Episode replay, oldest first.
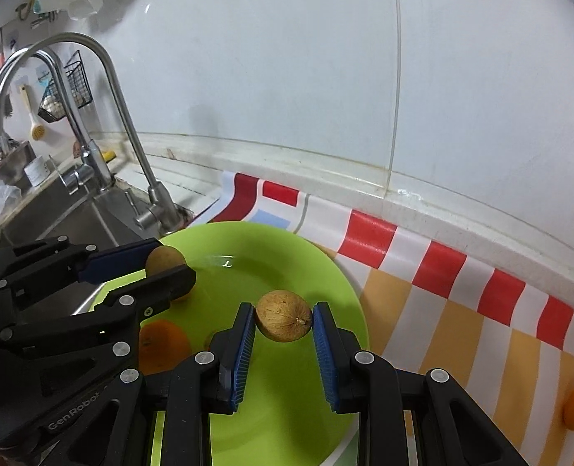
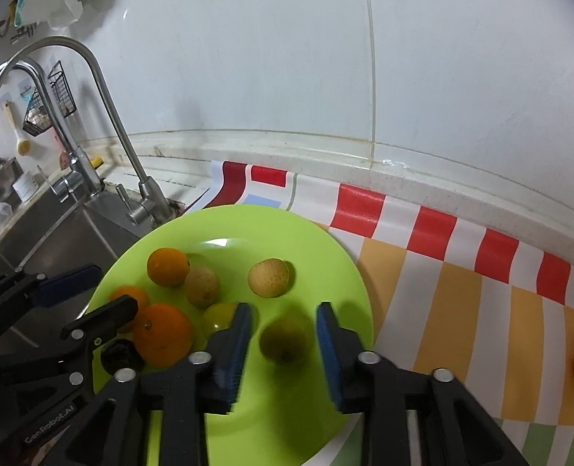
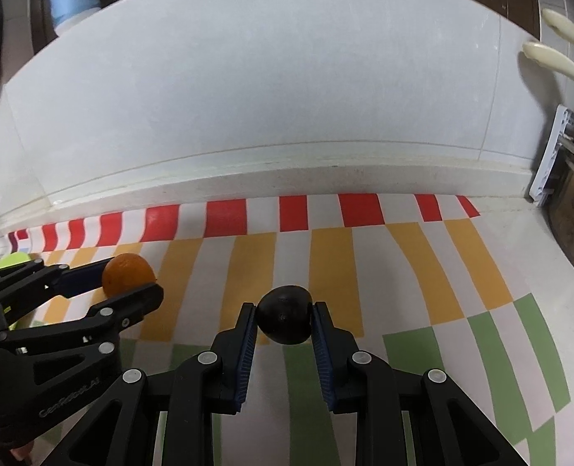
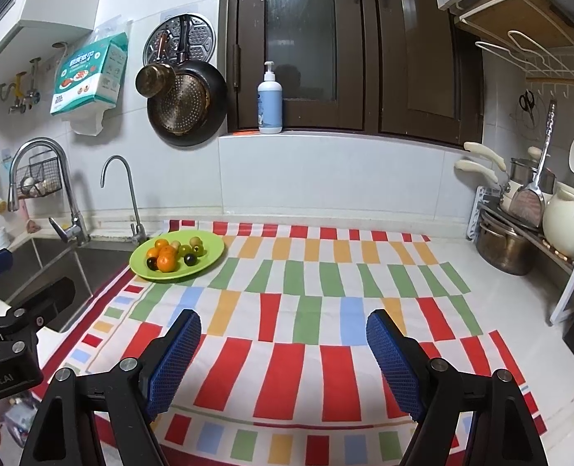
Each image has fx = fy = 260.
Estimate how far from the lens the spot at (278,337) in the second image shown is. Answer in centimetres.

13.0 centimeters

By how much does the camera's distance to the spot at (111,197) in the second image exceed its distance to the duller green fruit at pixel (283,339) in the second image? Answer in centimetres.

24.3 centimeters

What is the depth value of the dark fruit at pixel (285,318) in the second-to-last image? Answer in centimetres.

10.3 centimeters

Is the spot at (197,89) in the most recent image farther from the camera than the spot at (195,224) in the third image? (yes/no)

yes

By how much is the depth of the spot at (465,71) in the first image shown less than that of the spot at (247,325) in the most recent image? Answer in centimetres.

24.9 centimeters

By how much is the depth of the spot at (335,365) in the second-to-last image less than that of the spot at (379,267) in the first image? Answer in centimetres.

13.0 centimeters

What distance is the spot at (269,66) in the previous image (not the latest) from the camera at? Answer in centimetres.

18.5 centimeters

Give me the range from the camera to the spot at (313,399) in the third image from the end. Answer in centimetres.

11.1 centimeters

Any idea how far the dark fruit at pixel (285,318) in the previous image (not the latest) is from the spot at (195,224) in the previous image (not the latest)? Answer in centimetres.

17.5 centimeters

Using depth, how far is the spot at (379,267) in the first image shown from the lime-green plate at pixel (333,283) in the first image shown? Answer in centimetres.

5.3 centimeters

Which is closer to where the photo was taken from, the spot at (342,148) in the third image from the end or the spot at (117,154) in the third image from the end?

the spot at (342,148) in the third image from the end

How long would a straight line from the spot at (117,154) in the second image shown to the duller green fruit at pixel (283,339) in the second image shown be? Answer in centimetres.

50.2 centimeters

